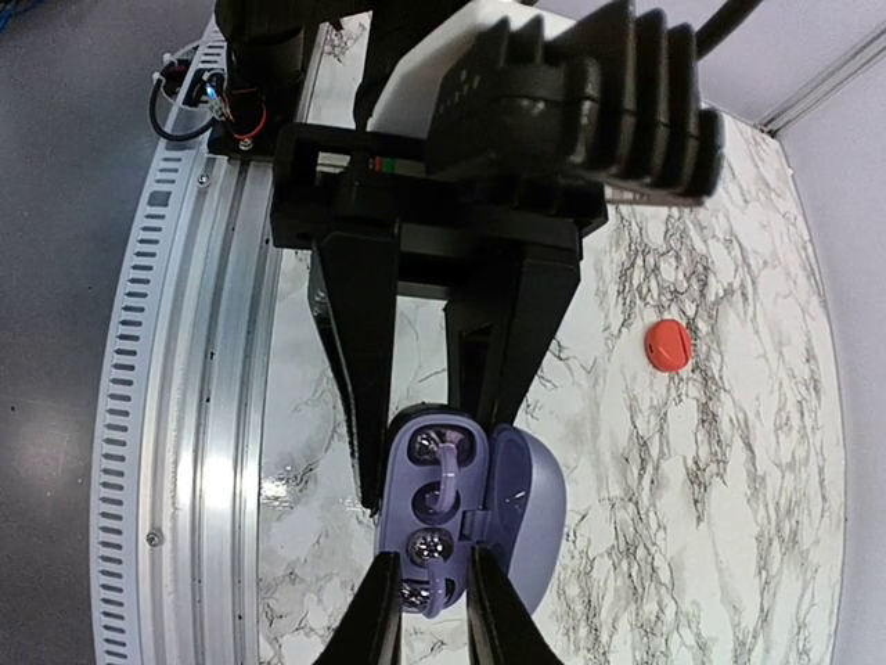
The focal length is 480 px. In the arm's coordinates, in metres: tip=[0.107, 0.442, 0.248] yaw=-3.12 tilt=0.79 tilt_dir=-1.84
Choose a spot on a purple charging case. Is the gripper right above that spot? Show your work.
Purple charging case: pixel (471, 513)
Going straight down, the gripper lands at: (410, 552)
Gap right in the picture ≈ 0.017 m
Gap up in the picture ≈ 0.011 m
Picture right, in the arm's axes = (cos(yaw), sin(yaw)) = (cos(-3.12), sin(-3.12)) = (-1.000, -0.022)
Picture up, in the arm's axes = (-sin(yaw), cos(yaw)) = (0.022, -1.000)
Move = gap right · picture right + gap up · picture up = 0.017 · (-1.000, -0.022) + 0.011 · (0.022, -1.000) = (-0.017, -0.011) m
New position = tip + move = (0.107, 0.442) + (-0.017, -0.011) = (0.090, 0.431) m
Distance to move = √((-0.017)² + (-0.011)²) = 0.02025 m
Lined up (within 0.02 m)? 0.02025 ≥ 0.02, so no
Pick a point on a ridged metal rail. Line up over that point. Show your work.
Ridged metal rail: pixel (194, 416)
Going straight down, the gripper lands at: (410, 552)
Gap right in the picture ≈ -0.105 m
Gap up in the picture ≈ 0.054 m
Picture right, in the arm's axes = (cos(yaw), sin(yaw)) = (cos(-3.12), sin(-3.12)) = (-1.000, -0.022)
Picture up, in the arm's axes = (-sin(yaw), cos(yaw)) = (0.022, -1.000)
Move = gap right · picture right + gap up · picture up = -0.105 · (-1.000, -0.022) + 0.054 · (0.022, -1.000) = (0.106, -0.052) m
New position = tip + move = (0.107, 0.442) + (0.106, -0.052) = (0.213, 0.390) m
Distance to move = √(0.106² + (-0.052)²) = 0.118 m
Lined up to begin with (within 0.02 m)? 0.118 ≥ 0.02, so no
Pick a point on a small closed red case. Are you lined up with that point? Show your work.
Small closed red case: pixel (670, 347)
Going straight down, the gripper lands at: (410, 552)
Gap right in the picture ≈ 0.283 m
Gap up in the picture ≈ 0.119 m
Picture right, in the arm's axes = (cos(yaw), sin(yaw)) = (cos(-3.12), sin(-3.12)) = (-1.000, -0.022)
Picture up, in the arm's axes = (-sin(yaw), cos(yaw)) = (0.022, -1.000)
Move = gap right · picture right + gap up · picture up = 0.283 · (-1.000, -0.022) + 0.119 · (0.022, -1.000) = (-0.280, -0.125) m
New position = tip + move = (0.107, 0.442) + (-0.280, -0.125) = (-0.173, 0.317) m
Distance to move = √((-0.280)² + (-0.125)²) = 0.307 m
Lined up (within 0.02 m)? 0.307 ≥ 0.02, so no
